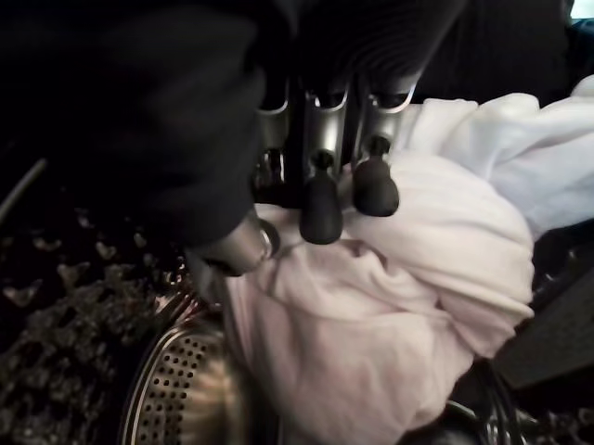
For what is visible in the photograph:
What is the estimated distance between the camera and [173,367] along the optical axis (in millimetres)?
399

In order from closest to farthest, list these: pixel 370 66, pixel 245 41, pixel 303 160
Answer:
pixel 245 41
pixel 370 66
pixel 303 160

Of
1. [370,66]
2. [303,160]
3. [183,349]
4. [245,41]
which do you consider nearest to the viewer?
[245,41]

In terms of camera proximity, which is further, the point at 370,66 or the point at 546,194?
the point at 546,194

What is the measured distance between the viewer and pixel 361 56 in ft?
0.218

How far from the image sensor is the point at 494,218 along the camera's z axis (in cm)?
12.2

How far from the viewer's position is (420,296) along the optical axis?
0.121 meters

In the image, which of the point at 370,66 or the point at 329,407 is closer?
the point at 370,66

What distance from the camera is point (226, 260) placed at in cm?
8.5

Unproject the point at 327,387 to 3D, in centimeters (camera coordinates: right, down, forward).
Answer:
(1.8, 6.3, 12.2)

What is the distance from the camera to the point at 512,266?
0.121 metres

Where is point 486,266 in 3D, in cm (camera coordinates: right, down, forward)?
(8.2, 1.2, 11.8)

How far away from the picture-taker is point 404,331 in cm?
11.6

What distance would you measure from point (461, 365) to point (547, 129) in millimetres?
109

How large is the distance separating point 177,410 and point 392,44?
470 mm

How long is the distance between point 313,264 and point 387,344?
42 mm

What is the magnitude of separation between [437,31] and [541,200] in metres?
0.115

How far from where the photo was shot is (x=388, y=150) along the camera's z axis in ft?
0.363

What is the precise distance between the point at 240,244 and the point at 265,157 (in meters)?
0.044

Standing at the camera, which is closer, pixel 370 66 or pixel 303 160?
pixel 370 66

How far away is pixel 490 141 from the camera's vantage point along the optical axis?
0.131 meters

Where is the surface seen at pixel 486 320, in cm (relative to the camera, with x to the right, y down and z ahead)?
(8.3, 3.4, 12.0)

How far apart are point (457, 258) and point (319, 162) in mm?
66
